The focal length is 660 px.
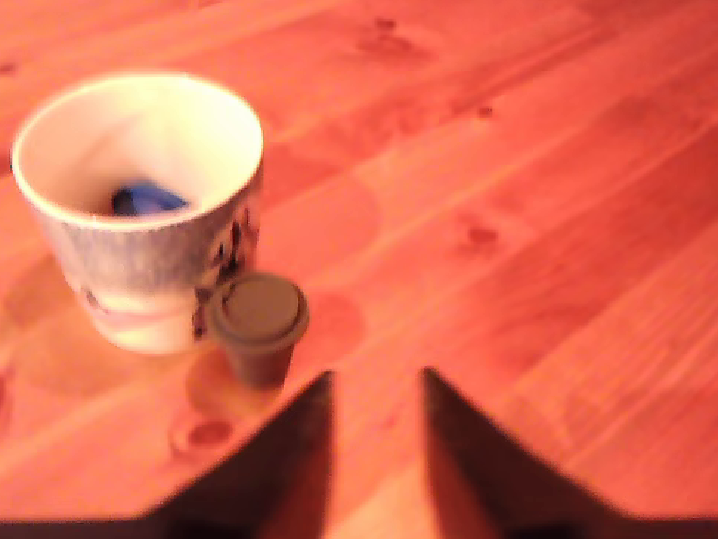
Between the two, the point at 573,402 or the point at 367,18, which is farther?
the point at 367,18

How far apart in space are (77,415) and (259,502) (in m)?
0.194

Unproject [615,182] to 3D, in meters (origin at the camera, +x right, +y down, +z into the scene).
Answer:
(0.139, -0.047, 0.363)

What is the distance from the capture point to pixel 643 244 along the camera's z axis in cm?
33.3

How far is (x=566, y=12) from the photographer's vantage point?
0.484 meters

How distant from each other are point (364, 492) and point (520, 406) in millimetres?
72

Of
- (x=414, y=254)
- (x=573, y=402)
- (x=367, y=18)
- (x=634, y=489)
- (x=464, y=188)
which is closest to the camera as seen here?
(x=634, y=489)

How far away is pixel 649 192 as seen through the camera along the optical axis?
1.180ft

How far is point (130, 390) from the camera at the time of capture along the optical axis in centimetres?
25.8

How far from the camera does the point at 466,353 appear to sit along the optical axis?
282 millimetres

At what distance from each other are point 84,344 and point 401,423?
13.0cm

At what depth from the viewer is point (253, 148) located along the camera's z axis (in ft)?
0.781

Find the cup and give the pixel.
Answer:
(138, 214)

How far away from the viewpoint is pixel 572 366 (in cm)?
28.2

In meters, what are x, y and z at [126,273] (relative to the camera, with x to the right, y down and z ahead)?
(-0.078, 0.001, 0.224)

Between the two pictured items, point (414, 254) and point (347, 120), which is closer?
point (414, 254)

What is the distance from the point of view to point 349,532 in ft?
0.759

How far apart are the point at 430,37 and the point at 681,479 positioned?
0.311 meters
